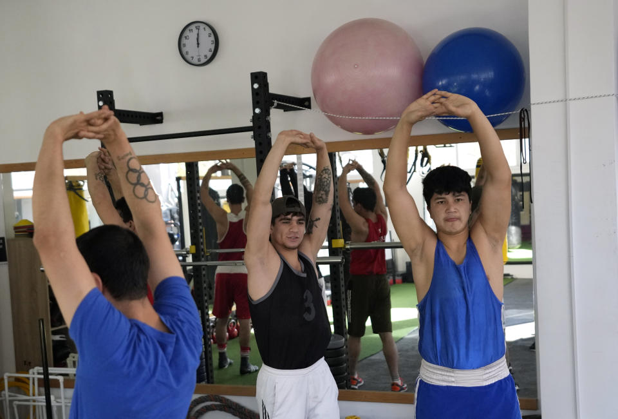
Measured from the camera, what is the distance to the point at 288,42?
3.91 metres

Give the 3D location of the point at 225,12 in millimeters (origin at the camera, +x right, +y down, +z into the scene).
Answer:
(-572, -1349, 4066)

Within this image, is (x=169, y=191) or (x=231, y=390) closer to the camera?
(x=231, y=390)

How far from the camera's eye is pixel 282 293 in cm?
265

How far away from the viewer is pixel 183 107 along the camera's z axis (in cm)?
420

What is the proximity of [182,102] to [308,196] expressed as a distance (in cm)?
111

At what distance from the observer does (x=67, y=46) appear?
4484mm

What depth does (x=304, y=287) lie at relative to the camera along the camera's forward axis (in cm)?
272

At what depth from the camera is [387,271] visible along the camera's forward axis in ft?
15.5

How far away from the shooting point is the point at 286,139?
104 inches

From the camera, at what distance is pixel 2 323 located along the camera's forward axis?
15.7ft

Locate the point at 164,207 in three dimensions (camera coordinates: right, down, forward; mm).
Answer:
(-1246, -19, 5113)

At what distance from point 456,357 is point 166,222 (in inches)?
134

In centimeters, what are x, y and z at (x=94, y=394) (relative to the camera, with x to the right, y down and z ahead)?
(-48, 41, 132)

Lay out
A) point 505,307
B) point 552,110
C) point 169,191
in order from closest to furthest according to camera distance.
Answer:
point 552,110 < point 169,191 < point 505,307

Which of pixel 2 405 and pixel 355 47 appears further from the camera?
pixel 2 405

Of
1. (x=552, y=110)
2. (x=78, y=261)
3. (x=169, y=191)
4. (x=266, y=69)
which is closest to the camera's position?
(x=78, y=261)

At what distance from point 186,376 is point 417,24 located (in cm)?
283

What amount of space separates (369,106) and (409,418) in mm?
1908

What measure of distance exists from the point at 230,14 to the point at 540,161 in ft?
7.63

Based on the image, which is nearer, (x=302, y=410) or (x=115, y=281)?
(x=115, y=281)

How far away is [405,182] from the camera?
2.42 meters

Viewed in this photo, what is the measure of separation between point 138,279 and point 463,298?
137 centimetres
